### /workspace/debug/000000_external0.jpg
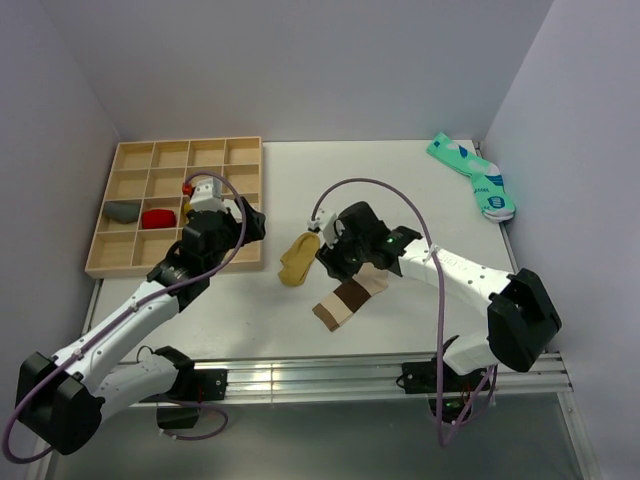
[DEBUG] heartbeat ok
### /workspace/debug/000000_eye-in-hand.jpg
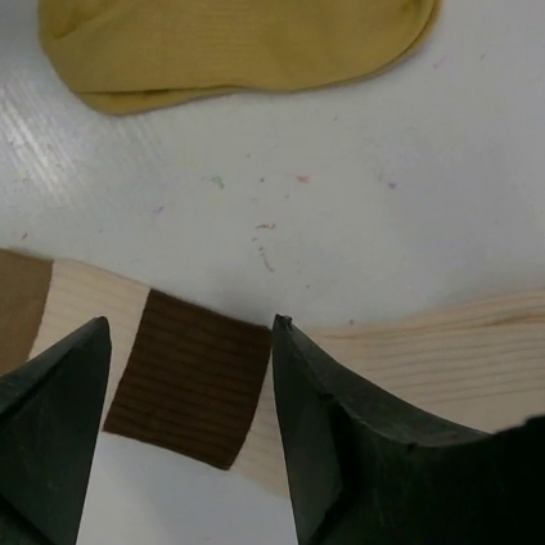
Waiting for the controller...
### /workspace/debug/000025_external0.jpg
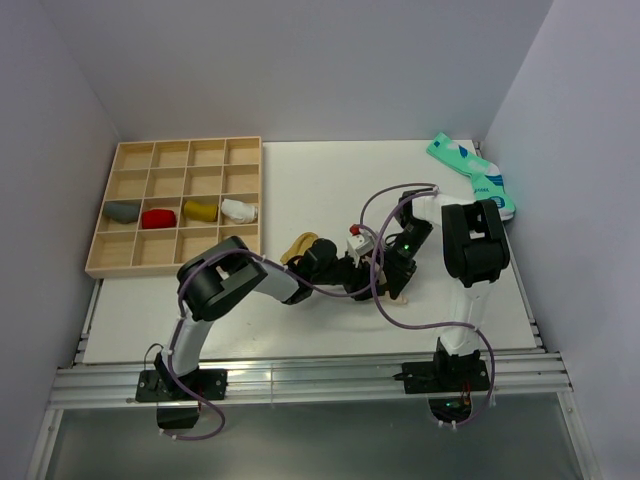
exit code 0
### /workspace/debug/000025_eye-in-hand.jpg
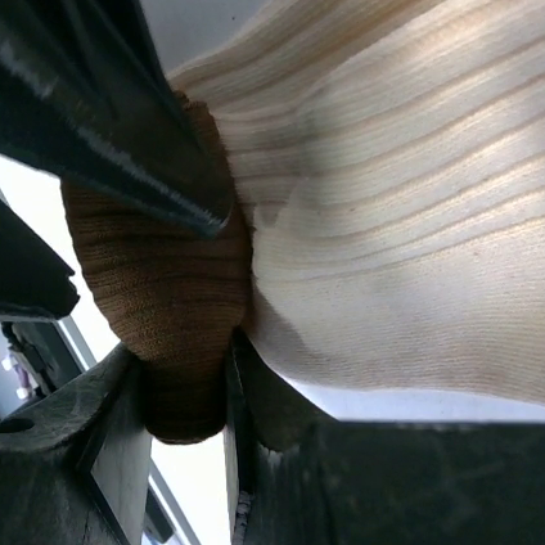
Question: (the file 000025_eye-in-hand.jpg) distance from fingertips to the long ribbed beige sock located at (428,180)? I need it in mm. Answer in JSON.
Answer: {"result_mm": 81}

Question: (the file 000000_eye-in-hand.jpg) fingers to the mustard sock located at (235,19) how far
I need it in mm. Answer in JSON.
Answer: {"result_mm": 137}

